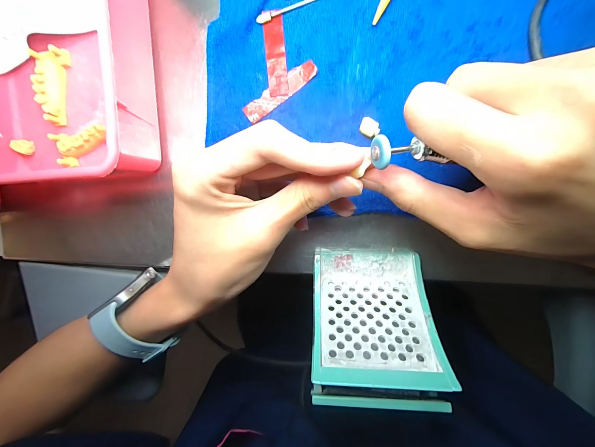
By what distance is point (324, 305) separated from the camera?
0.183 metres

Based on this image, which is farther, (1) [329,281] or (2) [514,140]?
(1) [329,281]

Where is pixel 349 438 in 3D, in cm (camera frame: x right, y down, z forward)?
(4.2, 17.6, 22.0)

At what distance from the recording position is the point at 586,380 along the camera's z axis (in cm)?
21.1

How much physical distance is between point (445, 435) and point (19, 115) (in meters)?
0.431

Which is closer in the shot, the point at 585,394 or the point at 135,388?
the point at 585,394

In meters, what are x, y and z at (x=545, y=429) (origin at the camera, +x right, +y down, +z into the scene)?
(0.180, 0.151, 0.201)

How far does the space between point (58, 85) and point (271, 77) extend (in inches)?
6.58

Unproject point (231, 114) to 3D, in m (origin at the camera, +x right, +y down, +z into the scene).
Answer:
(-0.050, -0.082, 0.203)

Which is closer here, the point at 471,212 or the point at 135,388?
the point at 471,212

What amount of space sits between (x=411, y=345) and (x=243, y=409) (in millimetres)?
215

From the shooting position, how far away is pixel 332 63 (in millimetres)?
194

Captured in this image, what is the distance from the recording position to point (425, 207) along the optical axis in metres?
0.133

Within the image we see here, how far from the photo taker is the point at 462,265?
205 mm

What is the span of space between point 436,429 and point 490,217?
197 mm

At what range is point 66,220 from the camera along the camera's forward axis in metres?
0.284

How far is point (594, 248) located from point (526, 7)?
165mm

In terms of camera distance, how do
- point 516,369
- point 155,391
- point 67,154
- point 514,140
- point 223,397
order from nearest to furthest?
point 514,140 < point 67,154 < point 516,369 < point 155,391 < point 223,397

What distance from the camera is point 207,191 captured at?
0.431 feet

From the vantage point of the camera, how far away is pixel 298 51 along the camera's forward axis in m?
0.195

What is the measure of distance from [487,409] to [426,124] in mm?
244

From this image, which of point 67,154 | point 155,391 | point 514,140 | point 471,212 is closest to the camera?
point 514,140

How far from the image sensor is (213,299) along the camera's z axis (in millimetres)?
160
